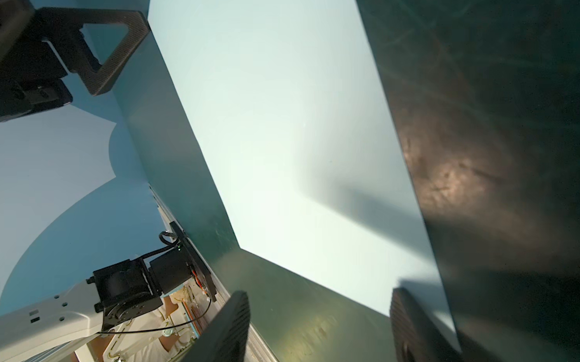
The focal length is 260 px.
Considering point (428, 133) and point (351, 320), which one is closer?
point (428, 133)

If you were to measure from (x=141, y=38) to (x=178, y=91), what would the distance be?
0.048 meters

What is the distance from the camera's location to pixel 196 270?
474 millimetres

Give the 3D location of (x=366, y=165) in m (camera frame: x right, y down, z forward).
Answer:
(0.025, -0.005, 0.083)

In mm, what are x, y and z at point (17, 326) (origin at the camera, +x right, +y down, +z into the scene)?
(-354, 176, 391)

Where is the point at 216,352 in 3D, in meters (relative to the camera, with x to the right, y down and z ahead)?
(-0.020, 0.043, 0.076)

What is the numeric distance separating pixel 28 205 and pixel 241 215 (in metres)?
0.677

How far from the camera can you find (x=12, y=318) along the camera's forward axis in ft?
1.295

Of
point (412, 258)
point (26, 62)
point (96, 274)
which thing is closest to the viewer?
point (412, 258)

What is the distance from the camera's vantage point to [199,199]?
30.5cm

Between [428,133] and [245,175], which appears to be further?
[245,175]

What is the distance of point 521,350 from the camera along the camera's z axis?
2.54 inches

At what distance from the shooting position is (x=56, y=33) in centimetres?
21.2

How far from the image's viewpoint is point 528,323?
0.198 feet

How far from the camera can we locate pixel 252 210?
0.179 meters

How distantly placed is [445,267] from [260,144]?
94mm

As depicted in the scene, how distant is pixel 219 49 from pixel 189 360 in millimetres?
116

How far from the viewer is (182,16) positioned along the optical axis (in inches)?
5.74

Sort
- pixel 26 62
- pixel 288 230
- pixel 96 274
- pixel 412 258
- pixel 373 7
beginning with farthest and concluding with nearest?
pixel 96 274 > pixel 26 62 > pixel 288 230 > pixel 412 258 > pixel 373 7

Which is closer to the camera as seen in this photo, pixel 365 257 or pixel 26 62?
pixel 365 257

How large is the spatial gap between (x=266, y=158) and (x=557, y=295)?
0.366 ft

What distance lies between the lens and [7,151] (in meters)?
0.595

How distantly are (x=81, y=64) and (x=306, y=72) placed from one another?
0.741 feet
